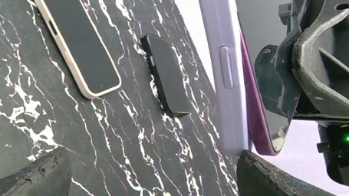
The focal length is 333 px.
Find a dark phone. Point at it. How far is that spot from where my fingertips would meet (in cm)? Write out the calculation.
Where the fingertips would meet: at (152, 156), depth: about 14.9 cm
Dark phone: at (167, 75), depth: about 58.5 cm
Ahead = object depth - fingertip depth = 58.5 - 14.9 = 43.6 cm
Right of the fingertips: about 1.9 cm
Down from the fingertips: about -9.0 cm
Total distance = sqrt(ahead^2 + right^2 + down^2) = sqrt(43.6^2 + 1.9^2 + (-9.0)^2) = 44.6 cm
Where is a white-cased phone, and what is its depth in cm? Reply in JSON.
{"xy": [77, 40], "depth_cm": 42.1}
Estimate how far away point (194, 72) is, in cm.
71.2
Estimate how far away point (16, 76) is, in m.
0.342
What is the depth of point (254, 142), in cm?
14.3
